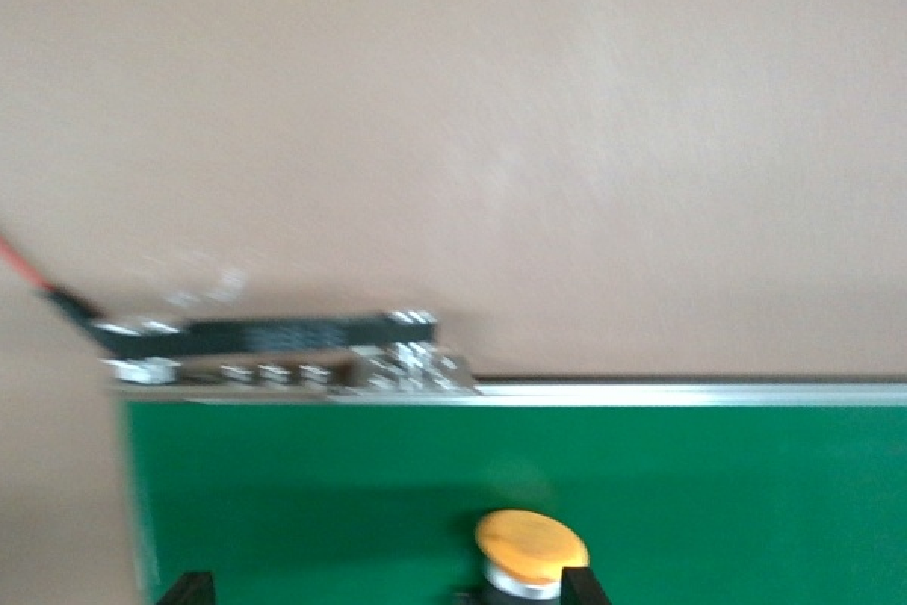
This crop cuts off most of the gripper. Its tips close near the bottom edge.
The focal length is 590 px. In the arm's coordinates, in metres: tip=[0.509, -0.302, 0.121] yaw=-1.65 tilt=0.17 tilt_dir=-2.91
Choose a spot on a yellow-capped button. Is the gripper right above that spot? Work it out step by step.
Yellow-capped button: at (522, 598)
Where the gripper would land: (392, 486)
Offset right in the image ~ 0.048 m
Offset up in the image ~ -0.042 m
Image right, in the arm's axes = (cos(yaw), sin(yaw)) = (cos(-1.65), sin(-1.65)) = (-0.079, -0.997)
Image up, in the arm's axes = (-sin(yaw), cos(yaw)) = (0.997, -0.079)
Move = offset right * image right + offset up * image up = 0.048 * (-0.079, -0.997) + (-0.042) * (0.997, -0.079) = (-0.046, -0.045) m
New position = tip + move = (0.509, -0.302) + (-0.046, -0.045) = (0.463, -0.347) m
Length of the move = sqrt((-0.046)**2 + (-0.045)**2) = 0.064 m
Lined up (within 0.02 m)? 0.064 >= 0.02, so no
